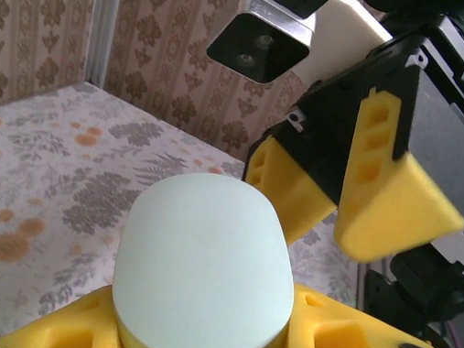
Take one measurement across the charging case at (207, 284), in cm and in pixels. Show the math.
Physical size ≈ 3.8 cm
Opposite edges: (113, 284), (292, 284)
Size in pixels = 292 - 113 = 179 px
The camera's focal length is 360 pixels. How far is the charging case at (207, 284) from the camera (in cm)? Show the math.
Distance = focal length * physical size / size in pixels = 360 * 3.8 / 179 = 7.6 cm
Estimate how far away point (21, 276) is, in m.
0.402
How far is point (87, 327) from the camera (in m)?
0.070
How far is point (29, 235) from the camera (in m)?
0.450
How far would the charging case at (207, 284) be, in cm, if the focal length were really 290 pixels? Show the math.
Distance = focal length * physical size / size in pixels = 290 * 3.8 / 179 = 6.2 cm
